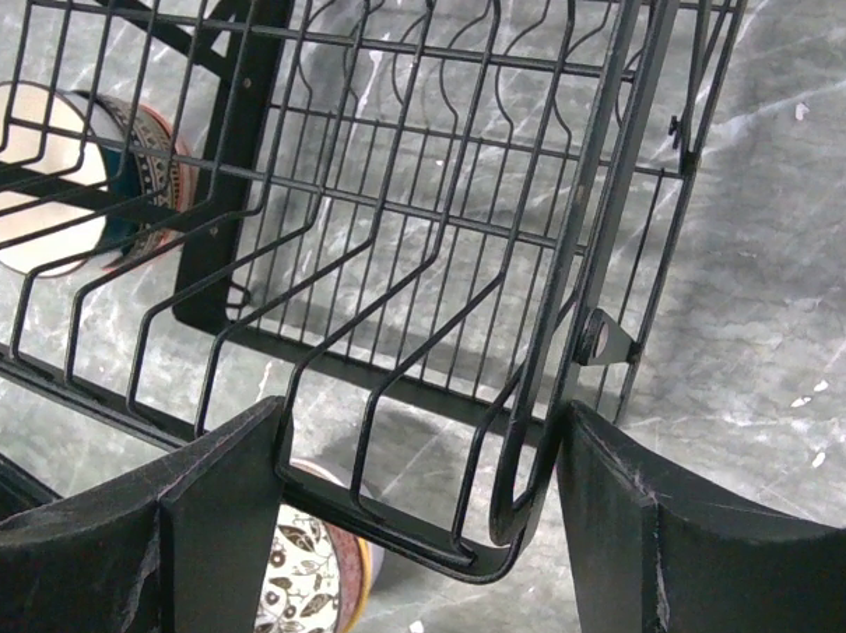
**Question:** what is distance of the leaf-patterned bowl located at (295, 629) to the camera
I need it in cm. Roughly is fine.
**Answer:** Somewhere near 36cm.

**Question:** How far to the side of the end effector does the leaf-patterned bowl located at (295, 629) lie? I need it in cm. Roughly is fine.
**Answer:** 9cm left, approximately.

